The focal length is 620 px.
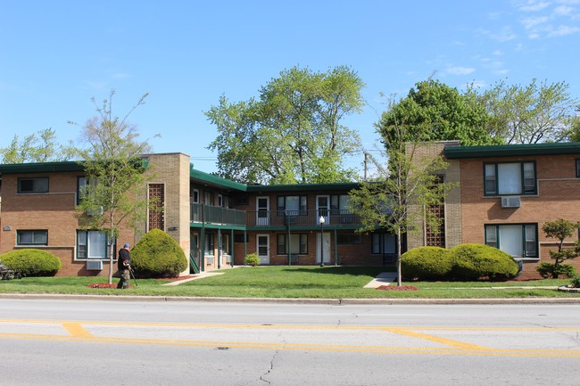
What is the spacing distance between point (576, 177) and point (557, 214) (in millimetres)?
1800

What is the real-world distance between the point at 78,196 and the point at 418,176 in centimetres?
1702

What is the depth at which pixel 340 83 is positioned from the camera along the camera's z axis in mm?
57344

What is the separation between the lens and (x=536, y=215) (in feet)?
88.7

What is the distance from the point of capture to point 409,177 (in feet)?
72.5

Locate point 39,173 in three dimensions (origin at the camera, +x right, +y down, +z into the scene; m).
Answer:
(-12.43, -0.97, 30.70)

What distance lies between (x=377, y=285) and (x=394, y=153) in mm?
5474

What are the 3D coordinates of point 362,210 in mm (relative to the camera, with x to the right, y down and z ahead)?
(2619, 643, 22266)

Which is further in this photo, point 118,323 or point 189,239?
point 189,239

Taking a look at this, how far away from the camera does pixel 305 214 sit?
1574 inches

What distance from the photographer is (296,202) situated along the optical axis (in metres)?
40.8

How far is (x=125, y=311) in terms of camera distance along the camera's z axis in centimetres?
1565

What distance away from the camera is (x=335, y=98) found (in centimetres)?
5791

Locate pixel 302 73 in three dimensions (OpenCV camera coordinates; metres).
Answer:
(1.12, -11.11, 57.47)

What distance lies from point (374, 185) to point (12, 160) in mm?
41991

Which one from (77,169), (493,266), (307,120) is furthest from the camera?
(307,120)

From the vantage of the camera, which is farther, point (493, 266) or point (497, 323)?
point (493, 266)

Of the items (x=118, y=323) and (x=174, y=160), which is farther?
(x=174, y=160)

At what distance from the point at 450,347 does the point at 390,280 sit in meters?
17.2

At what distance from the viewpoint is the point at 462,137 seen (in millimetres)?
45719

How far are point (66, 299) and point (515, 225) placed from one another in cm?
1875

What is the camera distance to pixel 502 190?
27453 millimetres

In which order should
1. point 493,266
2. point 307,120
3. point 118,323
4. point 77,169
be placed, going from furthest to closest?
point 307,120 > point 77,169 > point 493,266 > point 118,323
